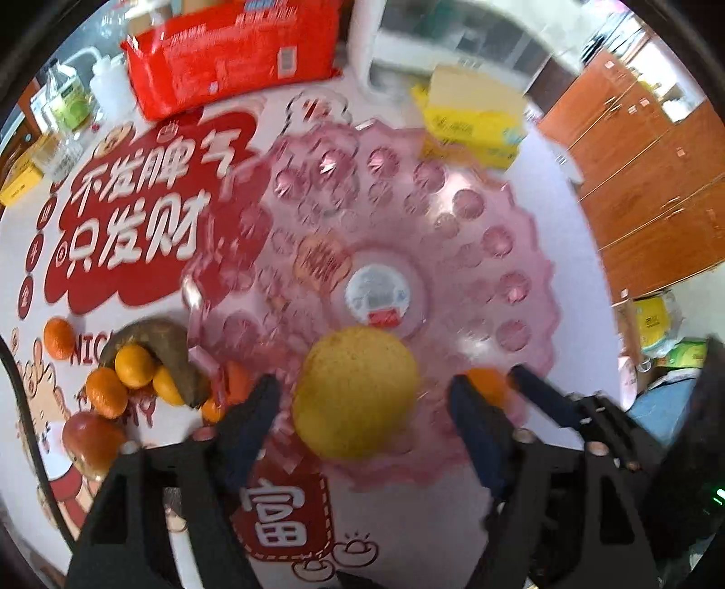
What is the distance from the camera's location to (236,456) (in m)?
0.068

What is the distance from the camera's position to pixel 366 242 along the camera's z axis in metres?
0.244

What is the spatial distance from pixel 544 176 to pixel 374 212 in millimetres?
314

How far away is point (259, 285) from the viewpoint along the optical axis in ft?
0.638

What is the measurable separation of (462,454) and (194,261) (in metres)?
0.208

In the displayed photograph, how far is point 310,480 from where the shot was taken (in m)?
0.192

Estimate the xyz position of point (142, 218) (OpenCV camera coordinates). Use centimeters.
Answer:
(-23.2, -9.5, 21.8)

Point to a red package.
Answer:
[231,50]

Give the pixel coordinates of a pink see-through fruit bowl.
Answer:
(453, 204)

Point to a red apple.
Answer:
[91, 435]

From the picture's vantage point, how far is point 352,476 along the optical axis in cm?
13.8

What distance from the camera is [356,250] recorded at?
242 mm

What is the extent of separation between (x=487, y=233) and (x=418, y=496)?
24.2 cm

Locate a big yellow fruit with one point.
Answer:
(356, 392)

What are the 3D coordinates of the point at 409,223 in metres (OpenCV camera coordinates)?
(0.045, -0.077, 0.245)

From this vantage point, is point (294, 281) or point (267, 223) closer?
point (267, 223)

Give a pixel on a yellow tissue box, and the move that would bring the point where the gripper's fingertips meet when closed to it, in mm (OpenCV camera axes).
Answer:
(471, 123), offset (126, -243, 115)

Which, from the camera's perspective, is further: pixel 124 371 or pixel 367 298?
pixel 367 298

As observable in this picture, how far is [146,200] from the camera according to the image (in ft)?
0.732

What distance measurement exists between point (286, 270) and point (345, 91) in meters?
0.290

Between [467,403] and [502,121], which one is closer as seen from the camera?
[467,403]

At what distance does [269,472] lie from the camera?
0.617 ft
